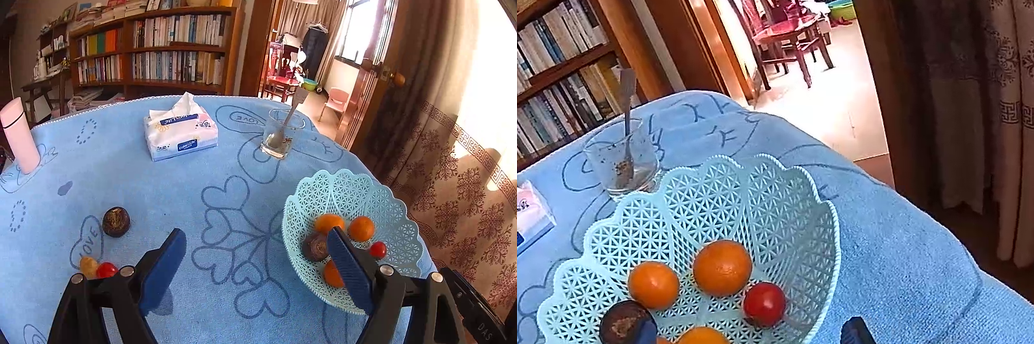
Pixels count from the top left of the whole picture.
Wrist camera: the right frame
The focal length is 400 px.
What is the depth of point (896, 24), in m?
0.701
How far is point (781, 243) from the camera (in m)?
0.271
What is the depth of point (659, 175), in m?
0.451
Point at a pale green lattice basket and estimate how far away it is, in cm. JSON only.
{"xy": [722, 197], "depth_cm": 30.6}
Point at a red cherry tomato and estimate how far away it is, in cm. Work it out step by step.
Position in the image: (765, 302)
Edges: (764, 282), (764, 328)
Size in pixels = 328 − 282 = 46 px
Physical size ≈ 2.8 cm
Depth = focal length × physical size ÷ size in pixels = 400 × 2.8 ÷ 46 = 24.3 cm
